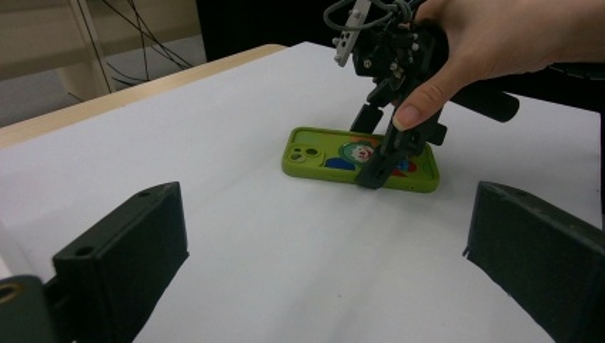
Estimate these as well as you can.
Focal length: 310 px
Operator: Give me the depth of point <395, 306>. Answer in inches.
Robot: 7.9
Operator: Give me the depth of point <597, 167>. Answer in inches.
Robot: 13.5
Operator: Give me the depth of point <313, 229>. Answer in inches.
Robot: 9.9
